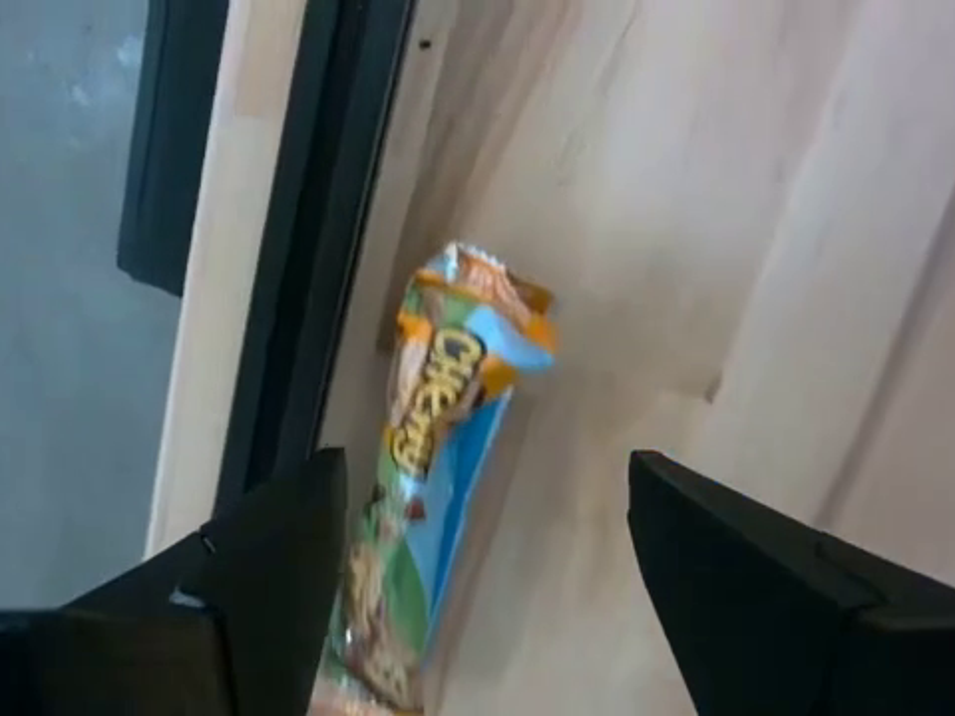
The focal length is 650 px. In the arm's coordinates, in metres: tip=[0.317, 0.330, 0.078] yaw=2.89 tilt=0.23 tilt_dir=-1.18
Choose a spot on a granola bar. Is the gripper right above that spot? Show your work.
Granola bar: pixel (434, 458)
Where the gripper would land: (499, 406)
Offset right in the image ≈ -0.014 m
Offset up in the image ≈ -0.009 m
Image right, in the arm's axes = (cos(yaw), sin(yaw)) = (cos(2.89), sin(2.89)) = (-0.969, 0.249)
Image up, in the arm's axes = (-sin(yaw), cos(yaw)) = (-0.249, -0.969)
Move = offset right · image right + offset up · image up = -0.014 · (-0.969, 0.249) + (-0.009) · (-0.249, -0.969) = (0.016, 0.005) m
New position = tip + move = (0.317, 0.330) + (0.016, 0.005) = (0.333, 0.335) m
Length of the move = √(0.016² + 0.005²) = 0.017 m
Lined up (within 0.02 m)? 0.017 < 0.02, so yes
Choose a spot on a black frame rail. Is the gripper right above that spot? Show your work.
Black frame rail: pixel (309, 237)
Where the gripper would land: (499, 406)
Offset right in the image ≈ -0.042 m
Offset up in the image ≈ 0.041 m
Image right, in the arm's axes = (cos(yaw), sin(yaw)) = (cos(2.89), sin(2.89)) = (-0.969, 0.249)
Image up, in the arm's axes = (-sin(yaw), cos(yaw)) = (-0.249, -0.969)
Move = offset right · image right + offset up · image up = -0.042 · (-0.969, 0.249) + 0.041 · (-0.249, -0.969) = (0.030, -0.050) m
New position = tip + move = (0.317, 0.330) + (0.030, -0.050) = (0.347, 0.280) m
Length of the move = √(0.030² + (-0.050)²) = 0.058 m
Lined up (within 0.02 m)? 0.058 ≥ 0.02, so no
